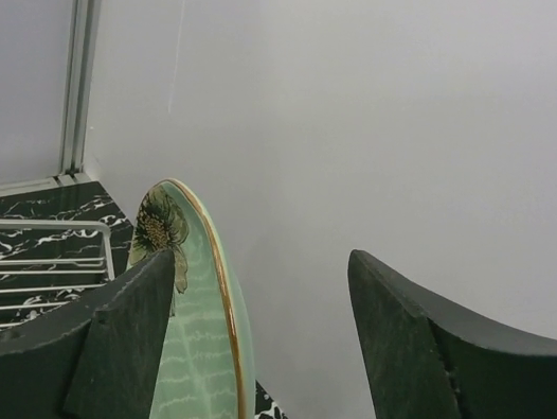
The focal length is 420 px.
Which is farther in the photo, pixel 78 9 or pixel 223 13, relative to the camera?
pixel 78 9

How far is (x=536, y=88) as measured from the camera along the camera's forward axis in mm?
273

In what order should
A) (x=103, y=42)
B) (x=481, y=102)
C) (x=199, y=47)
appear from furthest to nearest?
(x=103, y=42)
(x=199, y=47)
(x=481, y=102)

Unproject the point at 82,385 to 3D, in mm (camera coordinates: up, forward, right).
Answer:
(-33, 75, -36)

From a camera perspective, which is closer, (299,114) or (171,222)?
(171,222)

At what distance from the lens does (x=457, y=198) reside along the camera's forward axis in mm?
325

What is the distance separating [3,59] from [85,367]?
682 mm

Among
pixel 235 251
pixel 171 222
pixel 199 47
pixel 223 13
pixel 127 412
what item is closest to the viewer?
pixel 127 412

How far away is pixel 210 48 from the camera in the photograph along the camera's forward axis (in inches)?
18.55

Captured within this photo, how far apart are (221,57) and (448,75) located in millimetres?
254

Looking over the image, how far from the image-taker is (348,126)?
1.228 ft

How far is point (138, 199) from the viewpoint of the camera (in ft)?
2.177

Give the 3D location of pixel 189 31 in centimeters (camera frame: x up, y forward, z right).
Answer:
(21.3, 48.9, -10.7)

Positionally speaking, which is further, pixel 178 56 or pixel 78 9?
pixel 78 9

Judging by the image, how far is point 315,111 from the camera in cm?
39.5

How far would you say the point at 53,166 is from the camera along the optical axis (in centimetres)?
75.9

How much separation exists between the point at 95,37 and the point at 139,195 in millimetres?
258

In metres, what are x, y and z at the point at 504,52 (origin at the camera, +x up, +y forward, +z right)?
(0.105, 0.280, 0.152)

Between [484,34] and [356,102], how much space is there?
110mm

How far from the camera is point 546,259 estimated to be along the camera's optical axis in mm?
293

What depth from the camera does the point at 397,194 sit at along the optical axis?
1.173ft

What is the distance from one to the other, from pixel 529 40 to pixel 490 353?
0.280 m

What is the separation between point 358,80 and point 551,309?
228 mm
